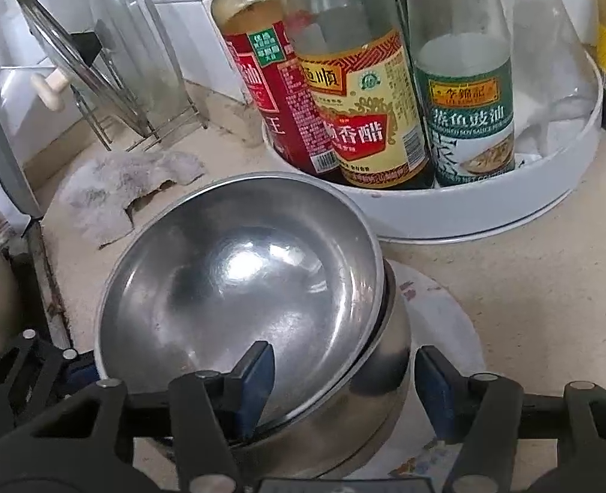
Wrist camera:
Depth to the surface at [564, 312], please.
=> I'd estimate 24.5 centimetres.
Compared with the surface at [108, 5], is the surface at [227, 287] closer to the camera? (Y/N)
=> Y
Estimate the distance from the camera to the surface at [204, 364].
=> Around 19.4 centimetres.
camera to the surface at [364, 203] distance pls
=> About 29.5 centimetres.
